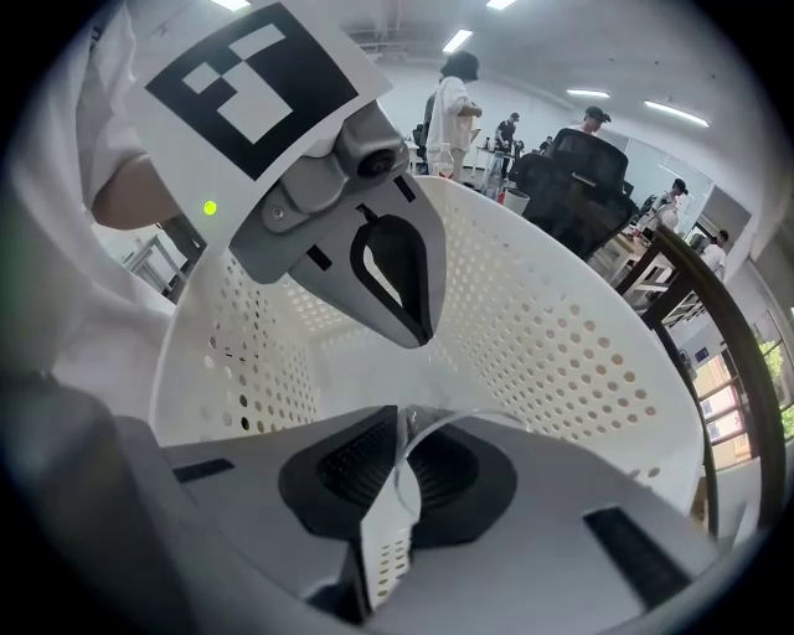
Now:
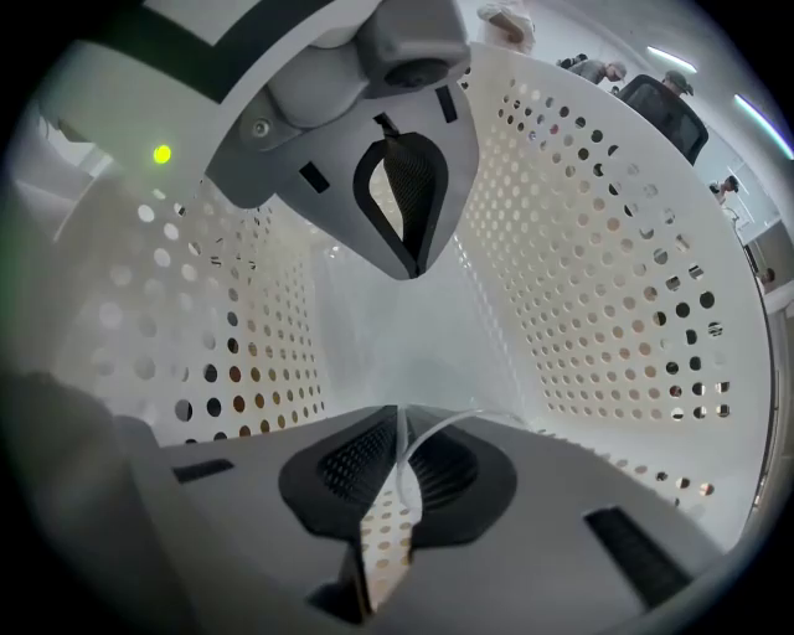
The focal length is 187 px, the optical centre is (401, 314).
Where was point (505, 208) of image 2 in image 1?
[456, 300]
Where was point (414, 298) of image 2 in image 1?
[398, 377]
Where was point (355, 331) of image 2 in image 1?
[353, 410]
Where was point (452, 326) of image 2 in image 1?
[431, 396]
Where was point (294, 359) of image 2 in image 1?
hidden
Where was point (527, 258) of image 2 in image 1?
[478, 335]
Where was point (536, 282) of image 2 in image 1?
[488, 352]
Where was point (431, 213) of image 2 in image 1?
moved
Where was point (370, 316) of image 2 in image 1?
[364, 396]
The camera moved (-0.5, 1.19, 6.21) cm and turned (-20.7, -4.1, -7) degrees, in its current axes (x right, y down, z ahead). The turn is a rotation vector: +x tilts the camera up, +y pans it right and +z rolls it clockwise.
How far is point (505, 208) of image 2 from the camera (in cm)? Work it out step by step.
Match in image 1: (456, 300)
Lens distortion: too large to triangulate
Depth by eye ≈ 15.9 cm
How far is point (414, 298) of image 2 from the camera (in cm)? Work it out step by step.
Match in image 1: (398, 377)
Lens distortion: small
Without the rotation = (398, 377) rotated by (20.7, 4.1, 7) degrees = (408, 307)
Shift in y = 307 − 298 = 9 px, too small to triangulate
Depth by eye ≈ 22.0 cm
